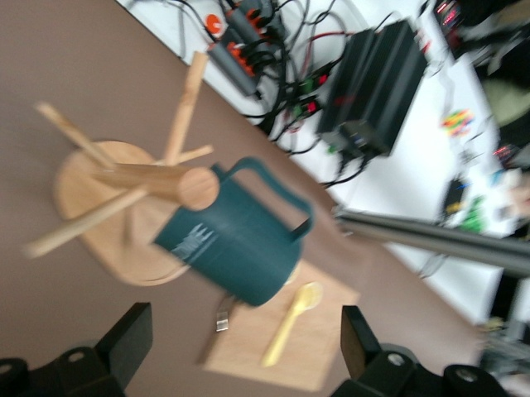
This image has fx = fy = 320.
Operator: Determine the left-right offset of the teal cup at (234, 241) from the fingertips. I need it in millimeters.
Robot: 11 millimeters left
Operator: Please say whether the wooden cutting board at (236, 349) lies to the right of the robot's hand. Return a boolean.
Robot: false
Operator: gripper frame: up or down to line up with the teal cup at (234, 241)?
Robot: up
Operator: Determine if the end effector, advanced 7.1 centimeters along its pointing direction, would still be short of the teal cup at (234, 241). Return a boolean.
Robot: false
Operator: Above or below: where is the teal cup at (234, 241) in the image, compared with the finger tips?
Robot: above
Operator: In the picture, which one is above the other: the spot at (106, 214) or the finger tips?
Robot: the spot at (106, 214)
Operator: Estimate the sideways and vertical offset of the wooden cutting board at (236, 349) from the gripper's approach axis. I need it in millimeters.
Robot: 45 millimeters left / 230 millimeters down
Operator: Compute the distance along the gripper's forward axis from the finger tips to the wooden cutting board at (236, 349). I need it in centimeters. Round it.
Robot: approx. 38 centimeters
